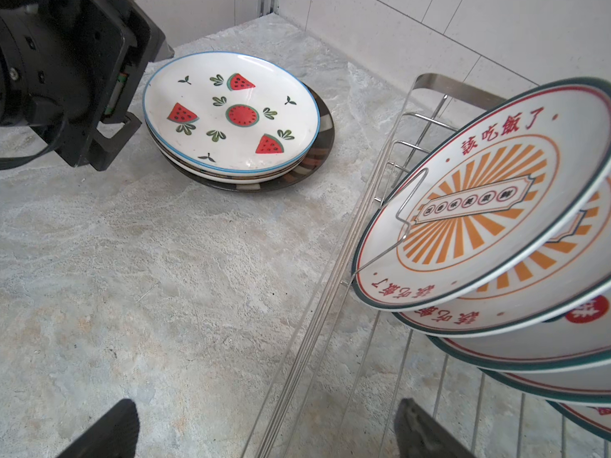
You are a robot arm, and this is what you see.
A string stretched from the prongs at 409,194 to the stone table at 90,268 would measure 31 cm.
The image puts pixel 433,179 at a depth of 28 cm.
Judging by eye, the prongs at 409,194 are 29 cm from the camera.
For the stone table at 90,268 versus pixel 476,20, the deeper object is pixel 476,20.
